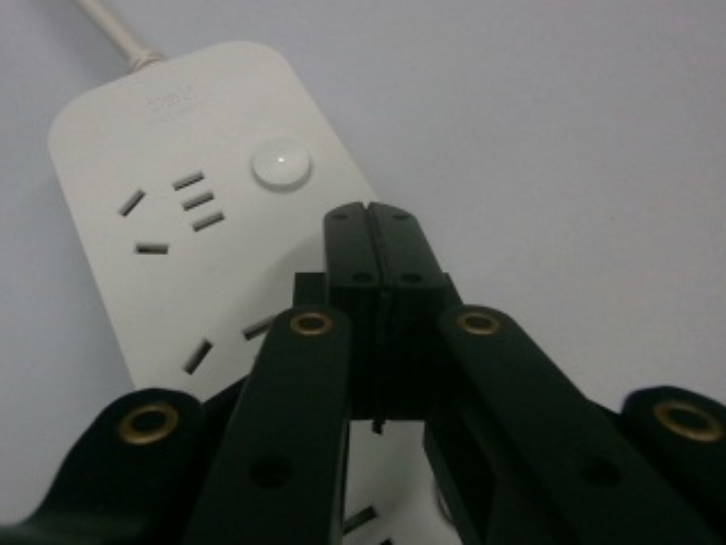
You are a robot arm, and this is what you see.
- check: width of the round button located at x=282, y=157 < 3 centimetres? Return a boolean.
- True
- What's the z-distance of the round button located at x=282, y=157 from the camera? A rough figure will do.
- 13 centimetres.
